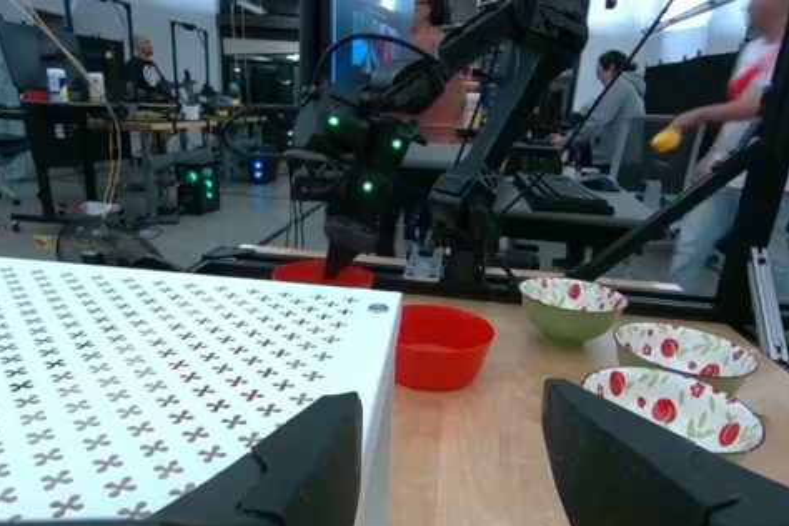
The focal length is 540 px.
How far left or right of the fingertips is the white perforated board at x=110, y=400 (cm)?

Left: 10.0 cm.

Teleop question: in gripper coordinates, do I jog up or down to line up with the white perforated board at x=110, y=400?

Down.

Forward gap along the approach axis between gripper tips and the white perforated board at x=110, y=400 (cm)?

5.1 cm.

